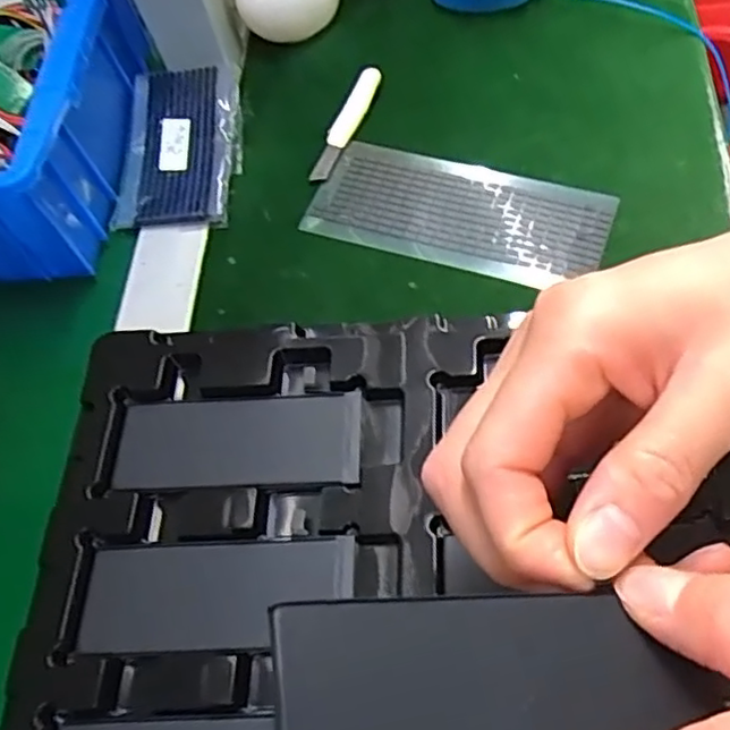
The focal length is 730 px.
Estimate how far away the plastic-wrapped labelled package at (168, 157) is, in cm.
43.4
